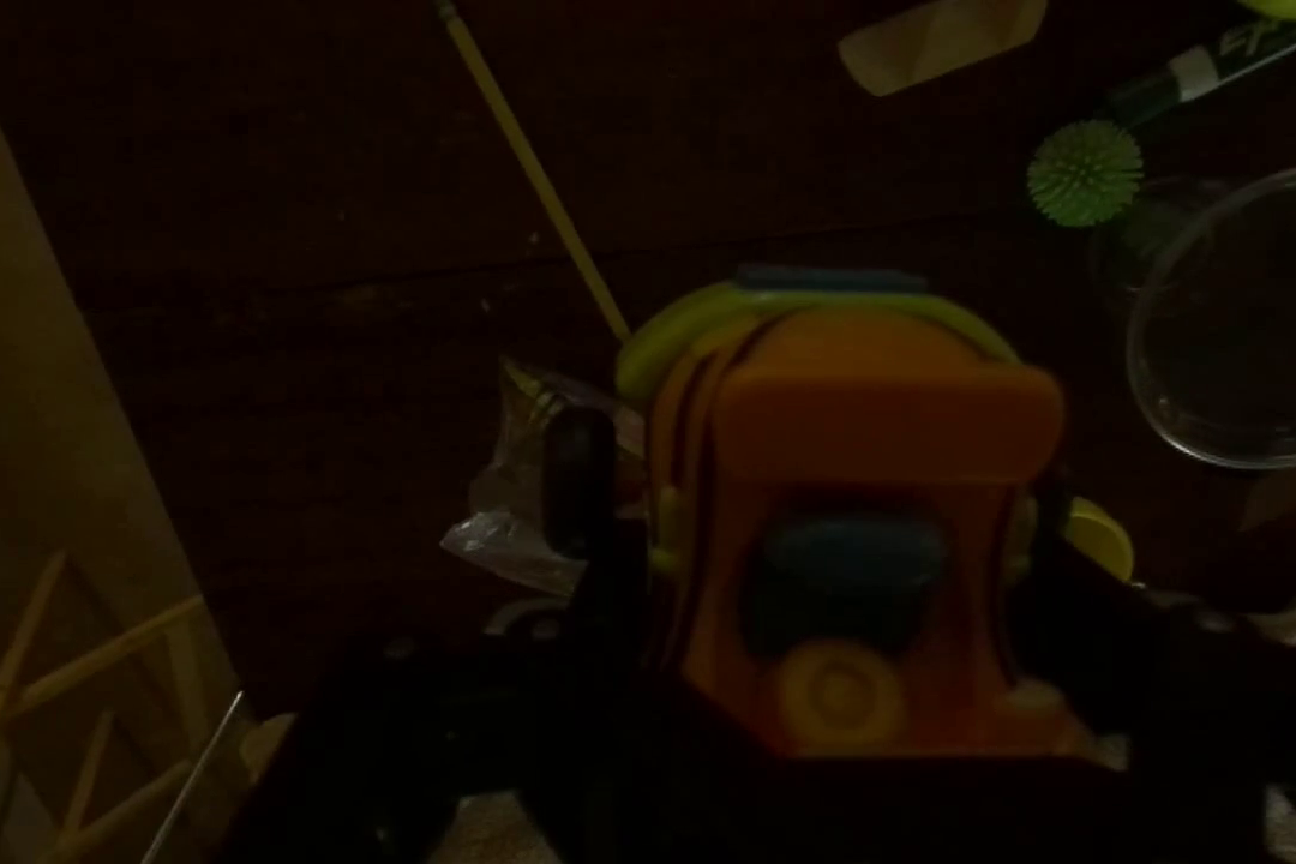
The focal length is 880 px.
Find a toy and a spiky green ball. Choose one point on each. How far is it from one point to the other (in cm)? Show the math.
Toy: pixel (855, 421), depth: about 11.8 cm
Spiky green ball: pixel (1085, 174), depth: about 32.7 cm
Gap across the image: about 16.3 cm
Depth gap = 32.7 - 11.8 = 20.9 cm
Distance = sqrt(gap across the image^2 + depth gap^2) = sqrt(16.3^2 + 20.9^2) = 26.5 cm
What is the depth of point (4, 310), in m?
1.27
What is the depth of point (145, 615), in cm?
148.9
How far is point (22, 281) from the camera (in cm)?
125.0
